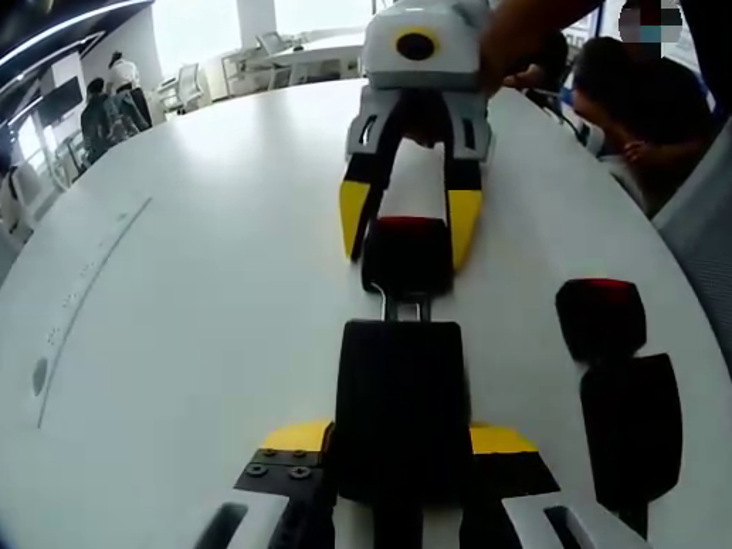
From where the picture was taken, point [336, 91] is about 50.2 cm away.
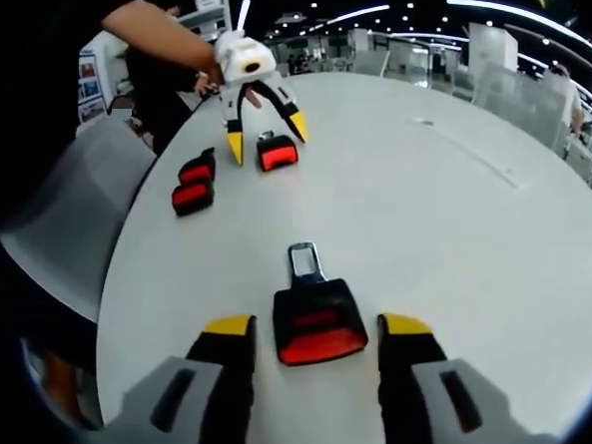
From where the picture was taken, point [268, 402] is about 9.1 cm away.
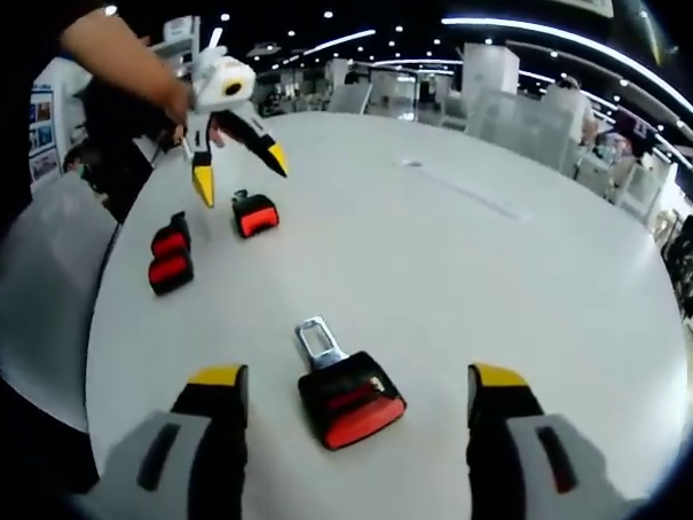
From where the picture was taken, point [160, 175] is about 61.2 cm away.
